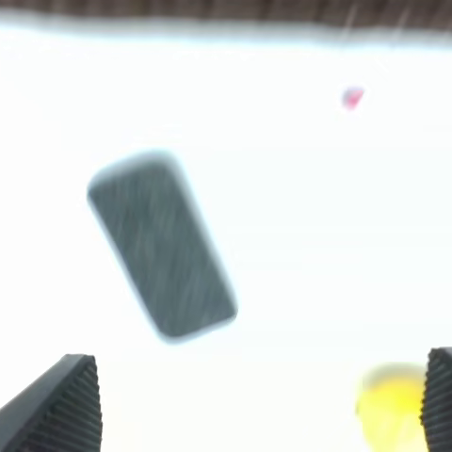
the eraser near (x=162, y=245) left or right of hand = left
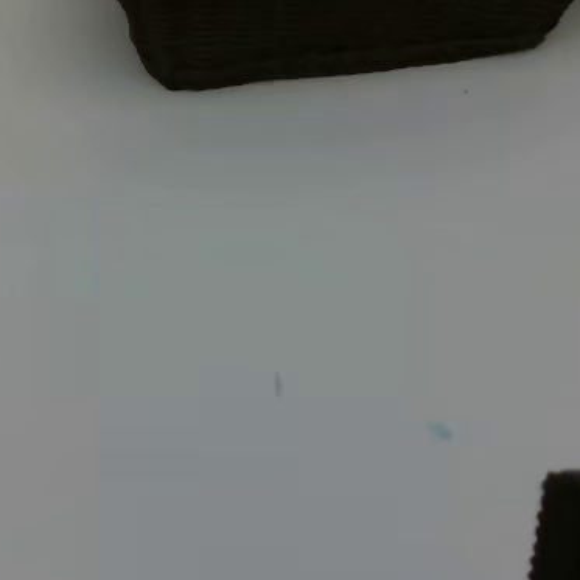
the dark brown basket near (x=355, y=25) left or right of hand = right
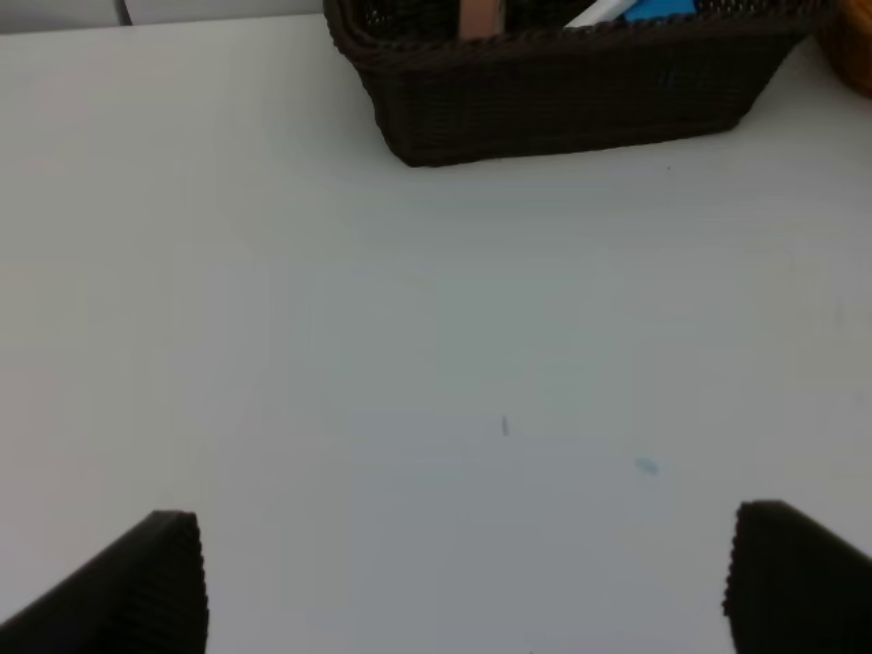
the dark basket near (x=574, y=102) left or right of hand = right
